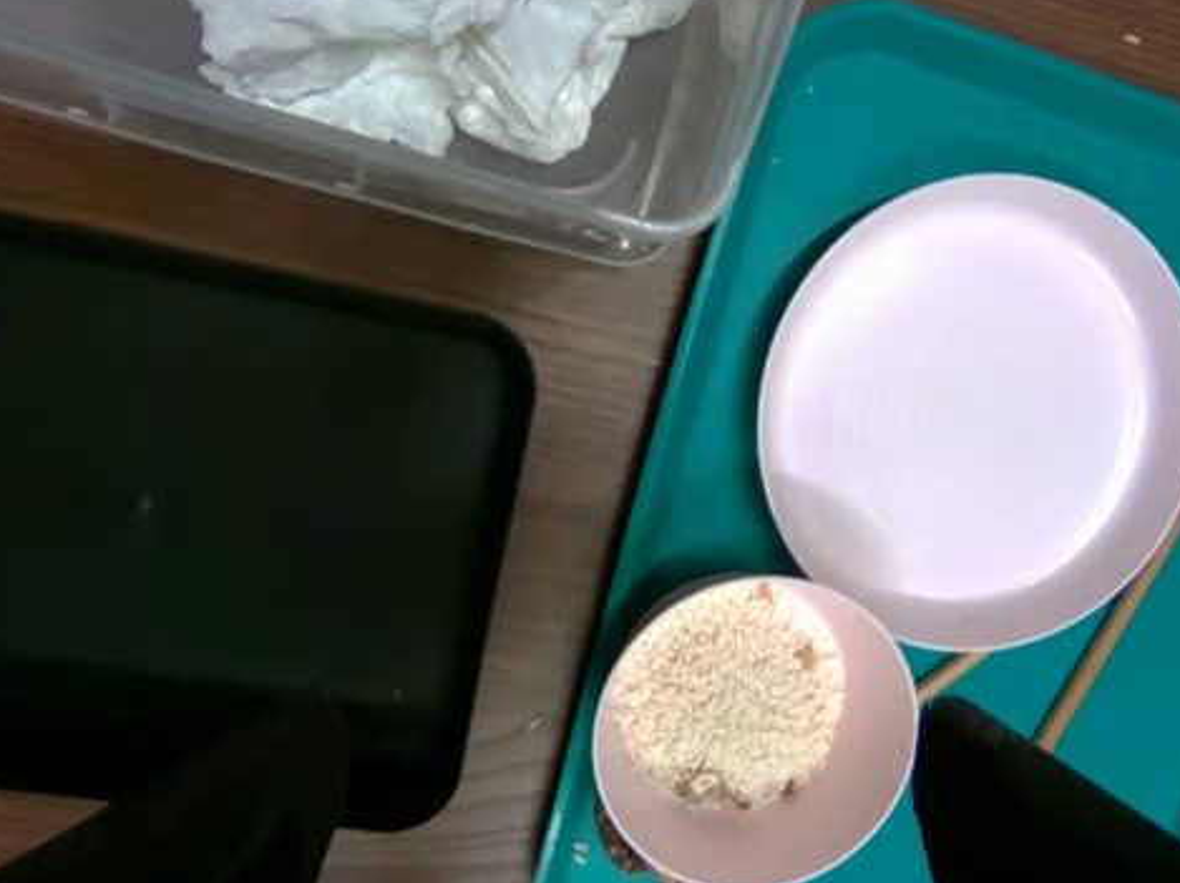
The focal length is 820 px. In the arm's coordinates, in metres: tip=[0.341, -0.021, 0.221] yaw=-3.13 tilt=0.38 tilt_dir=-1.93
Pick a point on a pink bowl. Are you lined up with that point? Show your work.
Pink bowl: pixel (768, 849)
Spot straight below the gripper: (547, 466)
Offset right in the image: about 0.083 m
Offset up in the image: about -0.146 m
Image right, in the arm's axes = (cos(yaw), sin(yaw)) = (cos(-3.13), sin(-3.13)) = (-1.000, -0.012)
Image up, in the arm's axes = (-sin(yaw), cos(yaw)) = (0.012, -1.000)
Move = offset right * image right + offset up * image up = 0.083 * (-1.000, -0.012) + (-0.146) * (0.012, -1.000) = (-0.085, 0.145) m
Target = tip + move = (0.341, -0.021) + (-0.085, 0.145) = (0.256, 0.124) m
Distance to move = sqrt((-0.085)^2 + 0.145^2) = 0.168 m
Lined up (within 0.02 m)? 0.168 >= 0.02, so no
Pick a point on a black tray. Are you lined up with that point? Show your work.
Black tray: pixel (174, 451)
Spot straight below the gripper: (547, 466)
Offset right in the image: about -0.135 m
Offset up in the image: about 0.008 m
Image right, in the arm's axes = (cos(yaw), sin(yaw)) = (cos(-3.13), sin(-3.13)) = (-1.000, -0.012)
Image up, in the arm's axes = (-sin(yaw), cos(yaw)) = (0.012, -1.000)
Move = offset right * image right + offset up * image up = -0.135 * (-1.000, -0.012) + 0.008 * (0.012, -1.000) = (0.135, -0.006) m
Target = tip + move = (0.341, -0.021) + (0.135, -0.006) = (0.476, -0.027) m
Distance to move = sqrt(0.135^2 + (-0.006)^2) = 0.135 m
Lined up (within 0.02 m)? 0.135 >= 0.02, so no
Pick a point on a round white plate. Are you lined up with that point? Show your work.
Round white plate: pixel (987, 386)
Spot straight below the gripper: (547, 466)
Offset right in the image: about 0.178 m
Offset up in the image: about 0.032 m
Image right, in the arm's axes = (cos(yaw), sin(yaw)) = (cos(-3.13), sin(-3.13)) = (-1.000, -0.012)
Image up, in the arm's axes = (-sin(yaw), cos(yaw)) = (0.012, -1.000)
Move = offset right * image right + offset up * image up = 0.178 * (-1.000, -0.012) + 0.032 * (0.012, -1.000) = (-0.178, -0.034) m
Target = tip + move = (0.341, -0.021) + (-0.178, -0.034) = (0.163, -0.055) m
Distance to move = sqrt((-0.178)^2 + (-0.034)^2) = 0.181 m
Lined up (within 0.02 m)? 0.181 >= 0.02, so no
